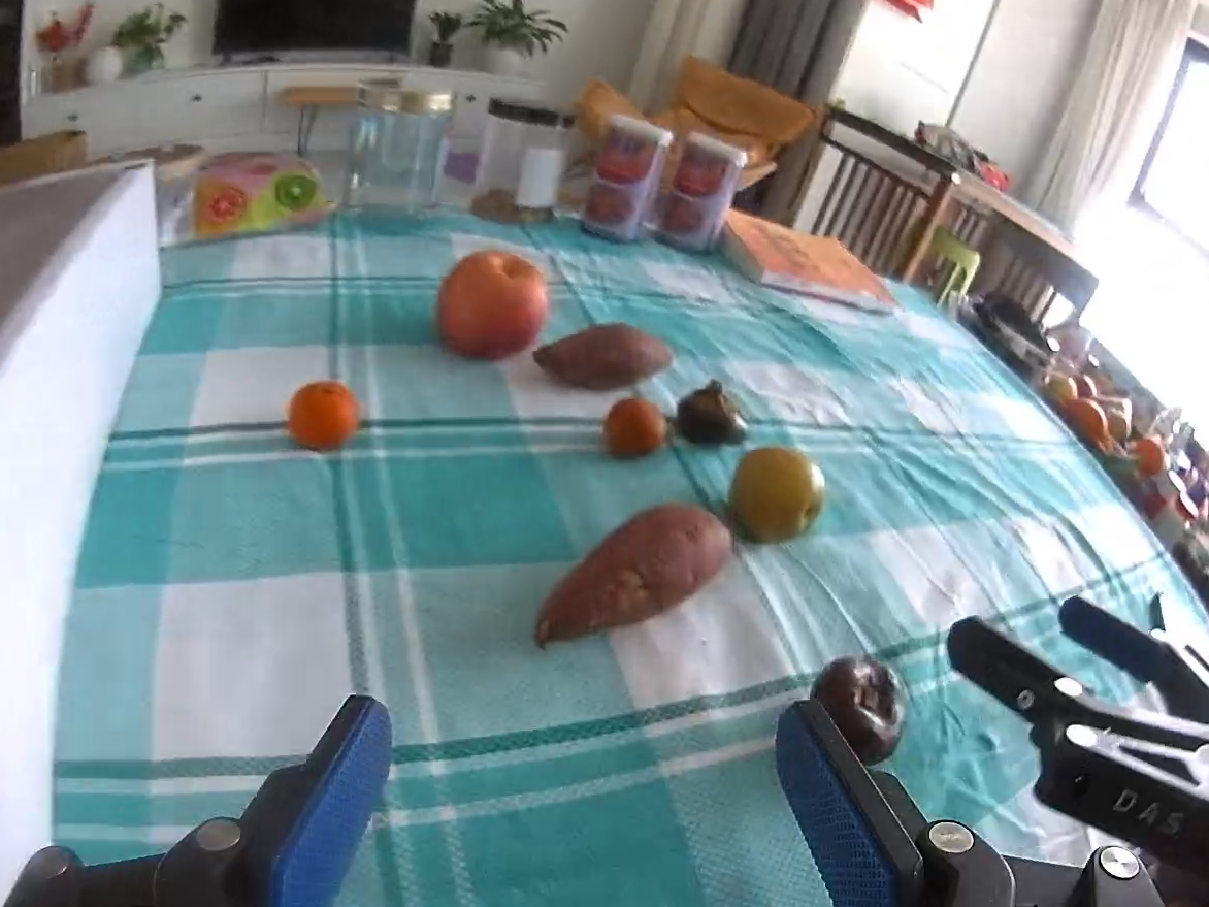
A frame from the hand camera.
the red apple at (492,300) grasp width = 6.5 cm
camera depth of the book = 62.0 cm
